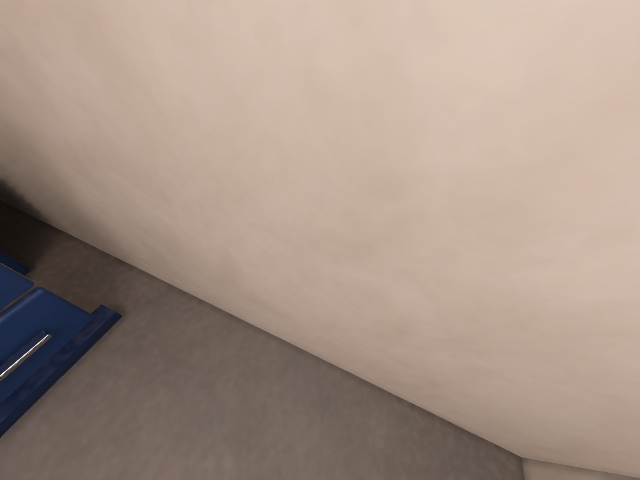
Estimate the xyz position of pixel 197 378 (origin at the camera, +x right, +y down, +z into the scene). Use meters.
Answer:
(-0.713, 0.807, 1.312)

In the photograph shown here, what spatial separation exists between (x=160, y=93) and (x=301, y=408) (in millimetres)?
1559

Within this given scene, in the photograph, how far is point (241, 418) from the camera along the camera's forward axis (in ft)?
4.07

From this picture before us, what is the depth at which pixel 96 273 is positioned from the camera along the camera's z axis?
156.0 cm

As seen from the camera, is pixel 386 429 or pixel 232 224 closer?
pixel 232 224

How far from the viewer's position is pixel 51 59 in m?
0.52

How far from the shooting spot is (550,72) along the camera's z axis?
0.25 meters

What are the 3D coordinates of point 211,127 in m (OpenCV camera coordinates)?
(-0.233, -0.241, 0.483)

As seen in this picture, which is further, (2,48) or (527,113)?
(2,48)

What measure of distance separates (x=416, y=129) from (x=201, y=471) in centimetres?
166.5

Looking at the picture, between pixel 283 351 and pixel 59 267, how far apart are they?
5.364 feet

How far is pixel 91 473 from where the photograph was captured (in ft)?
3.39

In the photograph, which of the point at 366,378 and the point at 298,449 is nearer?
the point at 298,449

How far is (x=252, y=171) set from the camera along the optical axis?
0.53 metres

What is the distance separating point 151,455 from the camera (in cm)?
109.9

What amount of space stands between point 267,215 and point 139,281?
151.4 centimetres

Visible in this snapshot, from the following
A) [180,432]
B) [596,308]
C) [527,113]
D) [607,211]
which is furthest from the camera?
[180,432]

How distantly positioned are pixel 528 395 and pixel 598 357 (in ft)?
1.25

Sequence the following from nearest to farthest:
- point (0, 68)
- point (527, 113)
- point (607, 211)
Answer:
point (527, 113)
point (607, 211)
point (0, 68)

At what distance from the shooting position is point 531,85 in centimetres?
26.4

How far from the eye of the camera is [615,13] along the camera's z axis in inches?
8.32

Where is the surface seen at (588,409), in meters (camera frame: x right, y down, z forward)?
(0.847, 0.535, 0.711)

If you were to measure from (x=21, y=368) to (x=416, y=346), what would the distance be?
174.8cm
